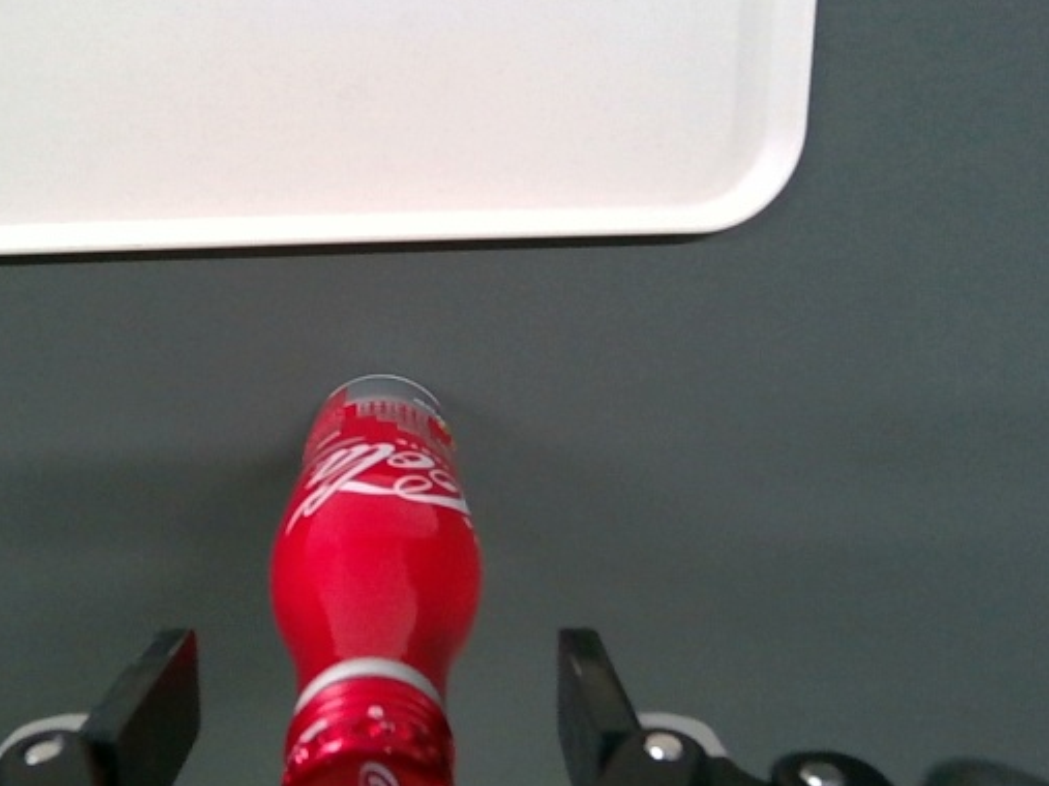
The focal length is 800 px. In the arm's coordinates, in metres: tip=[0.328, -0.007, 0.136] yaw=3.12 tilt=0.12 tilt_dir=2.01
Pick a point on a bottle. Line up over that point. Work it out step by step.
Bottle: at (377, 559)
Where the gripper would land: (366, 657)
Error right in the image: about 0.003 m
Error up in the image: about 0.016 m
Image right, in the arm's axes = (cos(yaw), sin(yaw)) = (cos(3.12), sin(3.12)) = (-1.000, 0.022)
Image up, in the arm's axes = (-sin(yaw), cos(yaw)) = (-0.022, -1.000)
Move = error right * image right + error up * image up = 0.003 * (-1.000, 0.022) + 0.016 * (-0.022, -1.000) = (-0.003, -0.016) m
New position = tip + move = (0.328, -0.007) + (-0.003, -0.016) = (0.325, -0.023) m
Distance to move = sqrt((-0.003)^2 + (-0.016)^2) = 0.016 m
Already lined up (within 0.02 m)? 0.016 < 0.02, so yes
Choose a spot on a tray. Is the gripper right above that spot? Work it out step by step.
Tray: at (9, 71)
Where the gripper would land: (366, 657)
Error right in the image: about -0.114 m
Error up in the image: about 0.130 m
Image right, in the arm's axes = (cos(yaw), sin(yaw)) = (cos(3.12), sin(3.12)) = (-1.000, 0.022)
Image up, in the arm's axes = (-sin(yaw), cos(yaw)) = (-0.022, -1.000)
Move = error right * image right + error up * image up = -0.114 * (-1.000, 0.022) + 0.130 * (-0.022, -1.000) = (0.111, -0.133) m
New position = tip + move = (0.328, -0.007) + (0.111, -0.133) = (0.439, -0.140) m
Distance to move = sqrt(0.111^2 + (-0.133)^2) = 0.173 m
Lined up (within 0.02 m)? 0.173 >= 0.02, so no
